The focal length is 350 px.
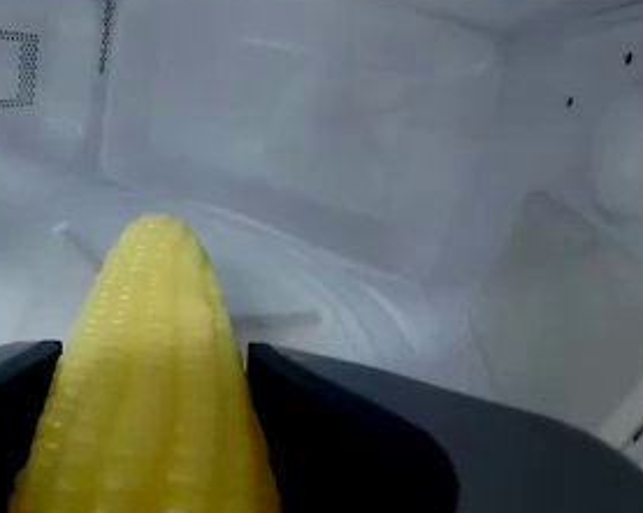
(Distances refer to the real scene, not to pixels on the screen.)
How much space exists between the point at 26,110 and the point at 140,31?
0.366 ft

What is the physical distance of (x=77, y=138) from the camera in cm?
22.3

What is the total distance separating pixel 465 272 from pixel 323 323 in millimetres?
105

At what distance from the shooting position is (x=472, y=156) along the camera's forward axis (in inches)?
9.22

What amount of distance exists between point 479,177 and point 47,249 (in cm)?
26.7

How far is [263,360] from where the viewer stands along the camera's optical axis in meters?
0.092

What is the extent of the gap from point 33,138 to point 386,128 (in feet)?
0.841

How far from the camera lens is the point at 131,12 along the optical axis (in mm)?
201

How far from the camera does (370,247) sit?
26.2 cm

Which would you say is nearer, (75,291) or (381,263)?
(75,291)

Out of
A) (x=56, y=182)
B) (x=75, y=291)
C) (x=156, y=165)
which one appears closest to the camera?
(x=75, y=291)

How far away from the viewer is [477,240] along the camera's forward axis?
0.242 metres

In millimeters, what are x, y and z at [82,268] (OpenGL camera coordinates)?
(-121, -11, -156)

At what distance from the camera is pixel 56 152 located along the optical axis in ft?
0.682

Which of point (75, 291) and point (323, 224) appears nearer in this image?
point (75, 291)

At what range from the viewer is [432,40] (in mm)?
209

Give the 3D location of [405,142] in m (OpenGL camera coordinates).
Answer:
(0.058, 0.072, -0.241)

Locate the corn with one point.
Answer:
(145, 467)
